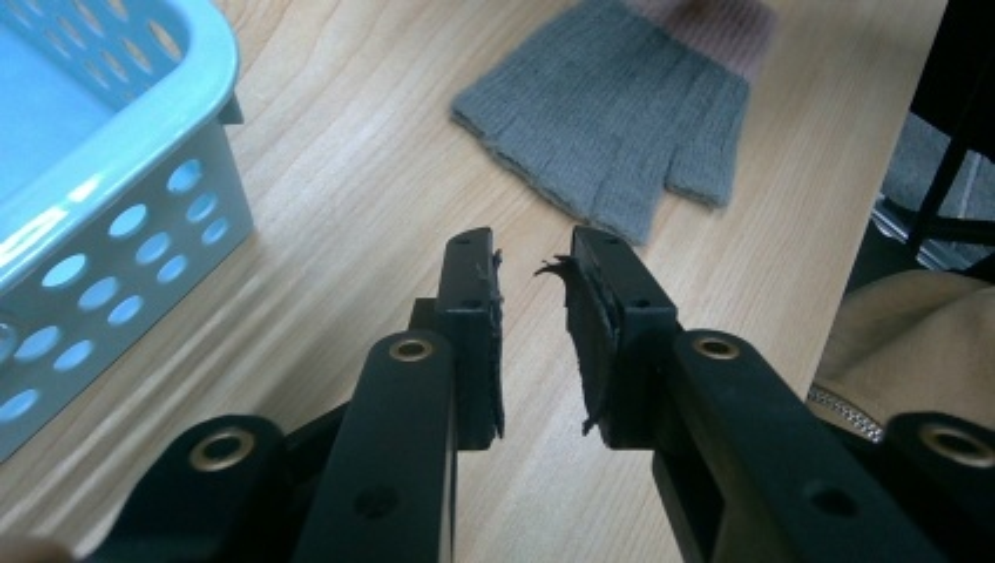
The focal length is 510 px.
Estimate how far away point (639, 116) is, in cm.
21.7
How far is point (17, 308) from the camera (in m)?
0.099
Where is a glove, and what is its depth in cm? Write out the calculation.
Pixel: (611, 130)
Edges: (496, 69), (737, 132)
Span in pixels = √((737 − 496)² + (132 − 69)²) = 249 px
Real span ≈ 11.2 cm
Distance from the camera = focal length × real span ÷ span in pixels = 510 × 11.2 ÷ 249 = 22.9 cm
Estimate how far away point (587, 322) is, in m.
0.094
